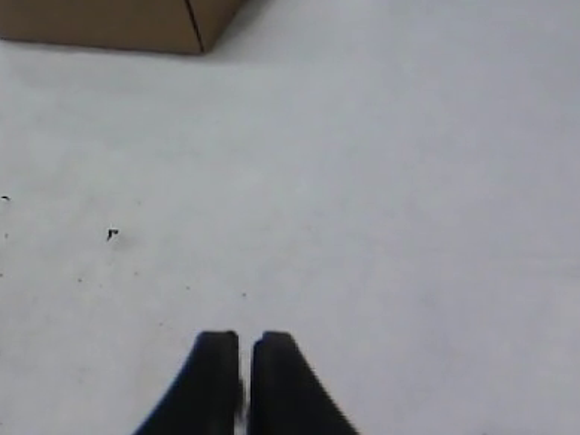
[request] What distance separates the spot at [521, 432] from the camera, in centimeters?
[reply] 22.1 centimeters
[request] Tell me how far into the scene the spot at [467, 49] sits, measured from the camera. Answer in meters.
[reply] 0.347 meters
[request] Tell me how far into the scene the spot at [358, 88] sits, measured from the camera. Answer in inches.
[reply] 13.6 inches
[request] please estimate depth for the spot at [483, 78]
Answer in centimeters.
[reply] 33.1 centimeters
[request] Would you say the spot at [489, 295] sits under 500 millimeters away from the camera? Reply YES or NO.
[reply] YES
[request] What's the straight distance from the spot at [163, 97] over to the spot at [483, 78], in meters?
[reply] 0.157 meters
